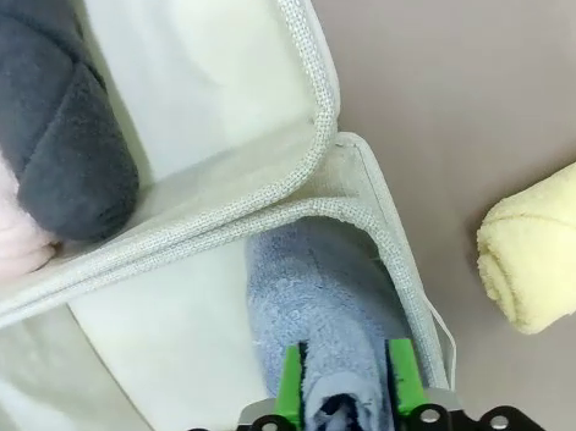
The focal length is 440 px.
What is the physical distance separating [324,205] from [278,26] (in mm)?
156

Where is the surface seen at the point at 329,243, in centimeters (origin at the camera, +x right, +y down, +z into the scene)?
(1.9, 1.3, 20.6)

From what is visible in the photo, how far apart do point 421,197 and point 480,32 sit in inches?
4.59

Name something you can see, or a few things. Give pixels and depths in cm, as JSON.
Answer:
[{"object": "blue cone-folded towel", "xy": [318, 292], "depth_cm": 16.8}]

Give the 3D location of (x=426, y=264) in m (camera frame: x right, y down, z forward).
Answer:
(0.097, 0.034, 0.299)

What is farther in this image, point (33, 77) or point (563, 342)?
point (563, 342)

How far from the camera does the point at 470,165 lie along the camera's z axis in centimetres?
27.4

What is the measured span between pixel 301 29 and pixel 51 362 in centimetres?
30.1

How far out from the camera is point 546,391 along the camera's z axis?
32.3cm

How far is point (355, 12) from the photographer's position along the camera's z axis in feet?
0.830

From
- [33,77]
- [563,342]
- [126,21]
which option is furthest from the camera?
[563,342]

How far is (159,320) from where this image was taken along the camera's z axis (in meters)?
0.333

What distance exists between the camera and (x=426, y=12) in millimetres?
248

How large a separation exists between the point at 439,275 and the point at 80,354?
291 millimetres

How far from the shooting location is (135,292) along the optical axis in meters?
0.328

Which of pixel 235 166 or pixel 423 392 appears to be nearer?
pixel 423 392

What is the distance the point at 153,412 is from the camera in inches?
14.40

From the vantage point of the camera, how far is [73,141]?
0.226 meters
